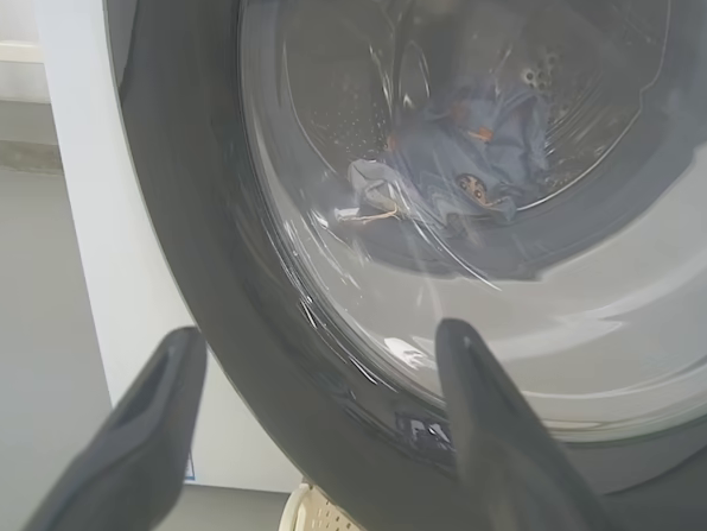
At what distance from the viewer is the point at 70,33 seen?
0.370m

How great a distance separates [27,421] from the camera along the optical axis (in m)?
0.685

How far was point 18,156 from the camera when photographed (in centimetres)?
122.5

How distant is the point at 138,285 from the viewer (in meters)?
0.469

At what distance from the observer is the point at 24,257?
985 mm

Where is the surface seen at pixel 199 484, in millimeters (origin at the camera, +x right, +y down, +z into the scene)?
(-162, 233, 606)

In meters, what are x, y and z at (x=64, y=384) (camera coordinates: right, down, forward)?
(-0.377, 0.156, 0.742)

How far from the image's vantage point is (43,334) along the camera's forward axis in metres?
0.822

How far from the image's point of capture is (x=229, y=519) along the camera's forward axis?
594mm

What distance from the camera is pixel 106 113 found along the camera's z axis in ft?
1.296

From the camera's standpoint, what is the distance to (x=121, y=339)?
49.9 cm

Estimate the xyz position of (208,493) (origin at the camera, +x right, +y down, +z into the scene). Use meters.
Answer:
(-0.156, 0.247, 0.615)
